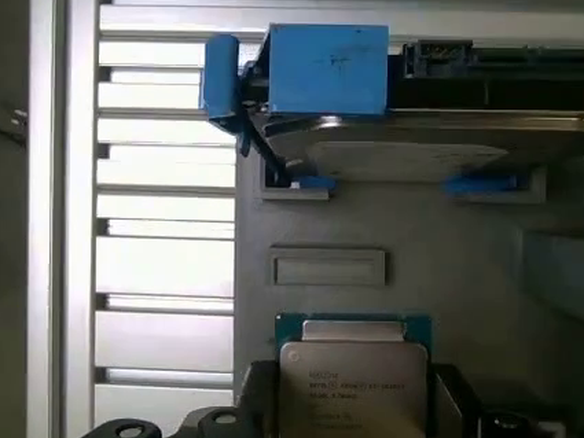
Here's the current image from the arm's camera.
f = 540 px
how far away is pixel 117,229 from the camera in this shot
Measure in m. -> Around 0.290 metres.
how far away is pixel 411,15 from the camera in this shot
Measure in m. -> Around 0.275 metres.
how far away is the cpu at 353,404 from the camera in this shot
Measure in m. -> Around 0.140 metres.
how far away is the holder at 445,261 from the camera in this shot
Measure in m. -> Around 0.268 metres.
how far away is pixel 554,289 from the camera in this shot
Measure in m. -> Around 0.224 metres.
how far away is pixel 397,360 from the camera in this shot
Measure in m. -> Around 0.140 metres.
